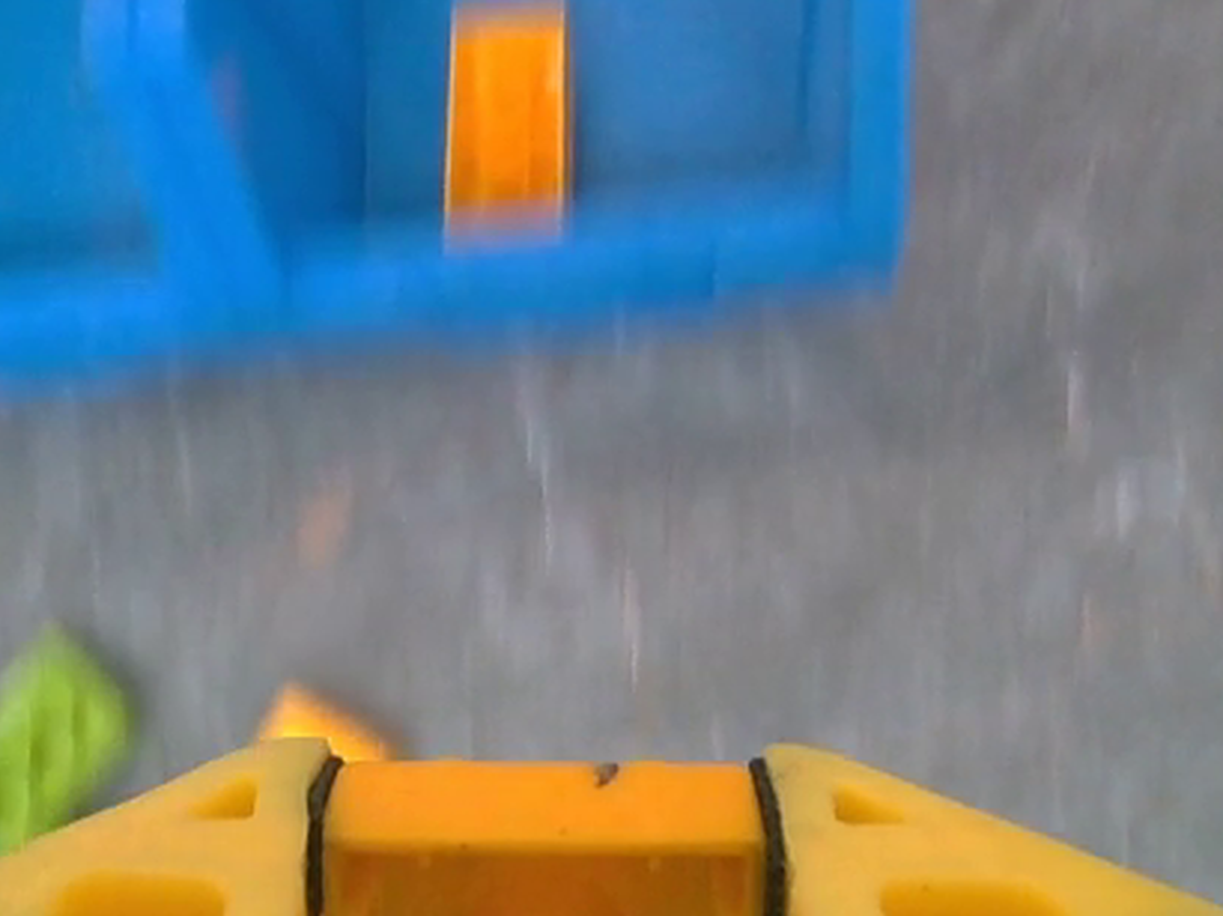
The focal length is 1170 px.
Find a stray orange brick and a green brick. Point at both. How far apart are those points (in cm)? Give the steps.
Stray orange brick: pixel (508, 88), depth ≈ 31.4 cm
Green brick: pixel (46, 744), depth ≈ 29.2 cm
Offset across the image ≈ 20.6 cm
Depth offset = 31.4 − 29.2 = 2.2 cm
Distance = √(offset across the image² + depth offset²) = √(20.6² + 2.2²) = 20.7 cm
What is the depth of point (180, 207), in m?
0.254
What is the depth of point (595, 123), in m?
0.334
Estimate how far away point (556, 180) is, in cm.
30.5
